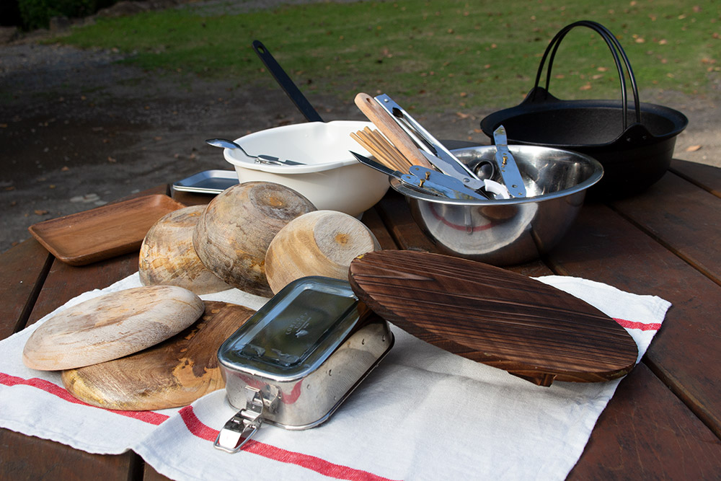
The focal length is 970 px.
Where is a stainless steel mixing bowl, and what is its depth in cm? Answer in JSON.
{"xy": [513, 215], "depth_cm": 98.6}
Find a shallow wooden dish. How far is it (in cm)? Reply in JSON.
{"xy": [162, 367], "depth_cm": 84.5}
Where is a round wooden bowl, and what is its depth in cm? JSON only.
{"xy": [110, 327], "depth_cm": 85.0}
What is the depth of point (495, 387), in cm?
83.3
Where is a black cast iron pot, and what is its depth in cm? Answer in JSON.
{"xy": [598, 125], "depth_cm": 131.5}
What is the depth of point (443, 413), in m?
0.804
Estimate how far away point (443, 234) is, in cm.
102.9
